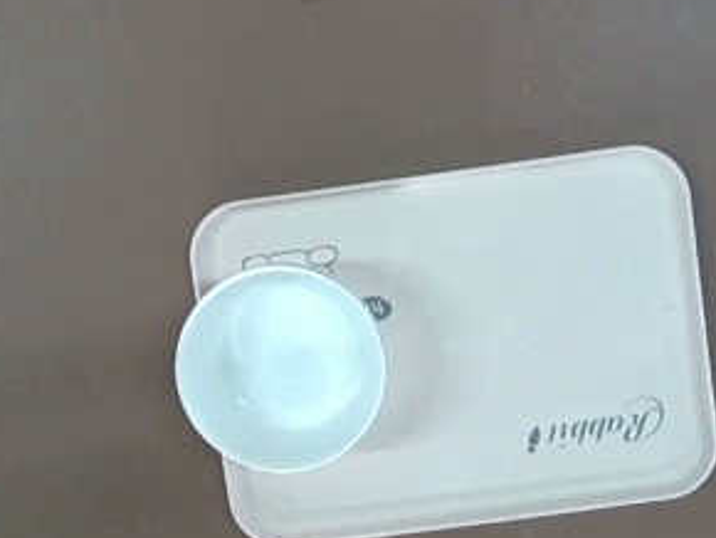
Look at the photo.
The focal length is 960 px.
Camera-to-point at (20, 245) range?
23.6 inches
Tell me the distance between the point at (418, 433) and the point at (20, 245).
10.7 inches
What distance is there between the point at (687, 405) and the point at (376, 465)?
7.7 inches
